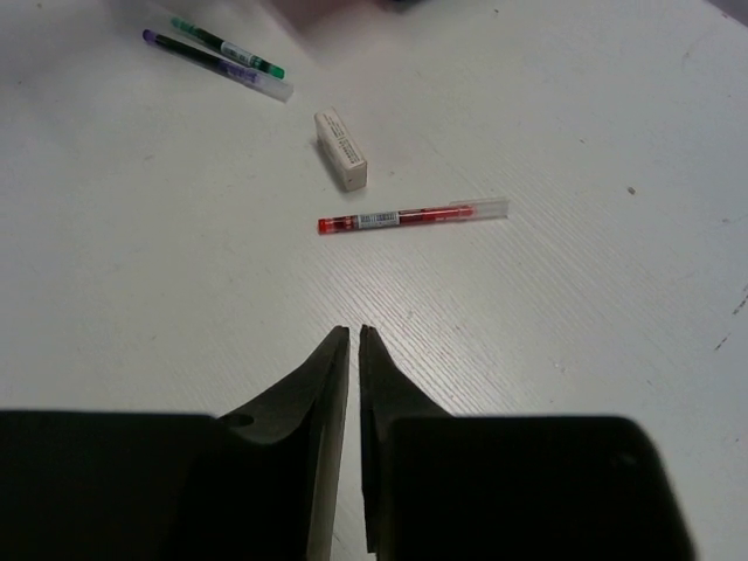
width check, the small grey-white eraser block at (341, 150) vs 0.98 centimetres: is it wider
Yes

How long do you think the small grey-white eraser block at (341, 150) is?
It measures roughly 6.1 centimetres.

depth of the small grey-white eraser block at (341, 150)
The camera is 32.3 centimetres from the small grey-white eraser block at (341, 150).

